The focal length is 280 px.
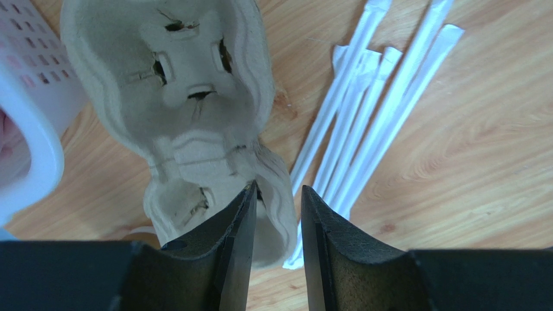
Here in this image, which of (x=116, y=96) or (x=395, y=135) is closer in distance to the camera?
(x=116, y=96)

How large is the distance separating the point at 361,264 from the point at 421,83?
0.705 ft

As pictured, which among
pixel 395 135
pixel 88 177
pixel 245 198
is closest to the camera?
pixel 245 198

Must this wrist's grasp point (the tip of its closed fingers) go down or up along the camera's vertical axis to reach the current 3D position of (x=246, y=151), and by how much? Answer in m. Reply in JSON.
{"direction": "up", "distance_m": 0.023}

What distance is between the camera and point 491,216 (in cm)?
28.2

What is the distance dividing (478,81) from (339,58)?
11.5 cm

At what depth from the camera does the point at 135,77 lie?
0.173 metres

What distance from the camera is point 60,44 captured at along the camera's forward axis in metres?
0.199

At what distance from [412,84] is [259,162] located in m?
0.139

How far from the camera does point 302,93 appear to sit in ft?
0.743

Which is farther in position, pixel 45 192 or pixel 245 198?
pixel 45 192

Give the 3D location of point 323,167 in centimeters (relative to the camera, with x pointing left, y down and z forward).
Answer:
(-3.8, 0.9, 24.9)

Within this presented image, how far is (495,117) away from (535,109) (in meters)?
0.031

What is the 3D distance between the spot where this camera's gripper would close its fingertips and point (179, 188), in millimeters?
83

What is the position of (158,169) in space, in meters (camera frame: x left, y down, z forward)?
(0.078, 0.007, 0.178)

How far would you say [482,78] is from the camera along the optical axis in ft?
0.720

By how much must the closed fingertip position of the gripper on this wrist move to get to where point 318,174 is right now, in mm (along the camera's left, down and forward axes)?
(-35, -4, 104)

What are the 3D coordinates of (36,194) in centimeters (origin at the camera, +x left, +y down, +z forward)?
(12.9, 1.9, 14.6)

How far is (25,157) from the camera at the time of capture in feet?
0.483

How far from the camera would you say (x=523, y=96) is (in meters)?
0.226

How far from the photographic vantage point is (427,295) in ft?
0.098

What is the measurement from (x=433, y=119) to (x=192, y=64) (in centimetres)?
19.7

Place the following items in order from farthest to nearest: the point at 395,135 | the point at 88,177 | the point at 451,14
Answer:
the point at 88,177
the point at 395,135
the point at 451,14

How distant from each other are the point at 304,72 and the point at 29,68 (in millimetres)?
171

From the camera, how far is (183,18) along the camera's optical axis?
182mm

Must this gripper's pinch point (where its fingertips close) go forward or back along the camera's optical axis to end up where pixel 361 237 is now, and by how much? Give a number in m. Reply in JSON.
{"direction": "back", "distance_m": 0.068}

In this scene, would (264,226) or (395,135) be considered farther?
(395,135)
